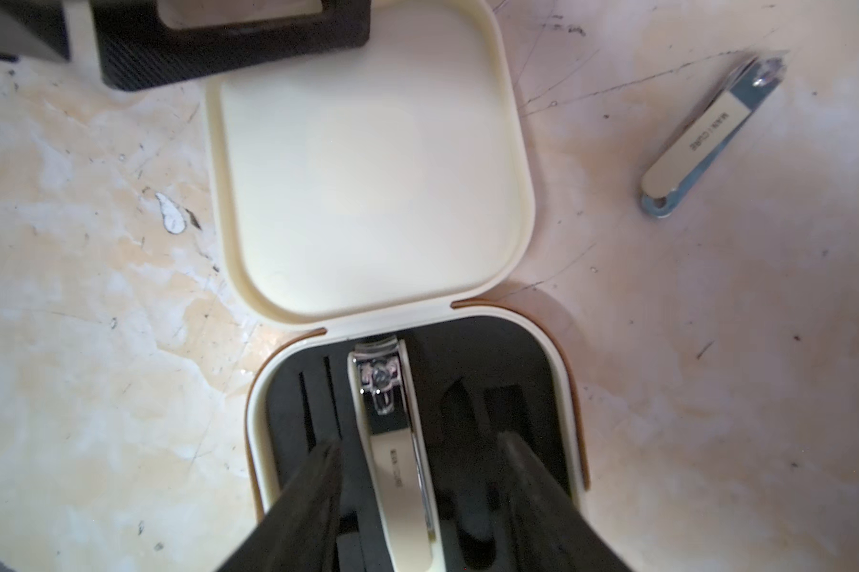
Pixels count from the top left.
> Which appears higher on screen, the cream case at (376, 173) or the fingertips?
The cream case at (376, 173).
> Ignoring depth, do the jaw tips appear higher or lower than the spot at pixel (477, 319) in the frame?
Lower.
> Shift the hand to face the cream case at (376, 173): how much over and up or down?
Left by 14 millimetres and up by 68 millimetres.
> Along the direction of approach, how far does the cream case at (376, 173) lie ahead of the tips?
61 millimetres.
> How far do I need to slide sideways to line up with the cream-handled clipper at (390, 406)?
Left by 8 millimetres.
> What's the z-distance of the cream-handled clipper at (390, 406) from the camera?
113 millimetres.
